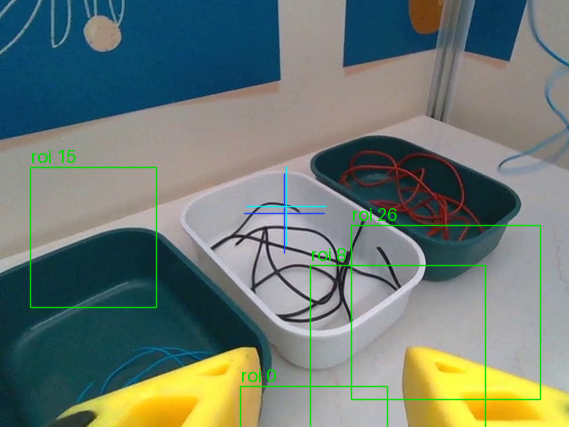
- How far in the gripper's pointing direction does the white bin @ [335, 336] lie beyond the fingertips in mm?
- 160 millimetres.
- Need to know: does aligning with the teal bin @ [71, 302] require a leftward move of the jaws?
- Yes.
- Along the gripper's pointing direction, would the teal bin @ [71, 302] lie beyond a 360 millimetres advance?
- No.
